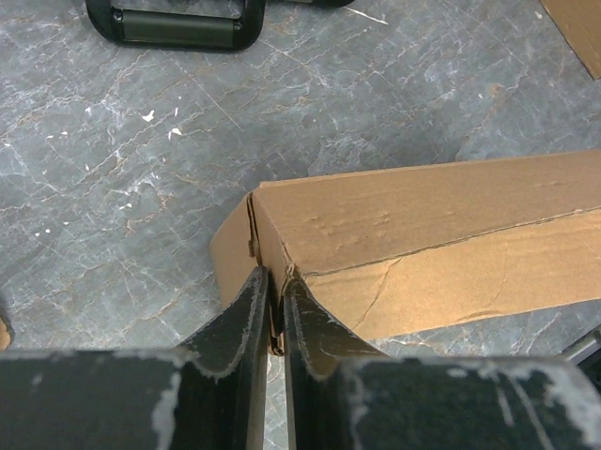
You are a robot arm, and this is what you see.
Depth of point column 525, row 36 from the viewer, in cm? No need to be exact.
47 cm from the camera.
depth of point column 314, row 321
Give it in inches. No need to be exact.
Maybe 4 in.
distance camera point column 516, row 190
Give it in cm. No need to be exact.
That's 19 cm.
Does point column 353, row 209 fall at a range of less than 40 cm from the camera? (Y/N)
Y
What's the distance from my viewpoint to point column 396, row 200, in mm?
Roughly 172 mm.
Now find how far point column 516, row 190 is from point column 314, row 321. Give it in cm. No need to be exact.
I get 14 cm.
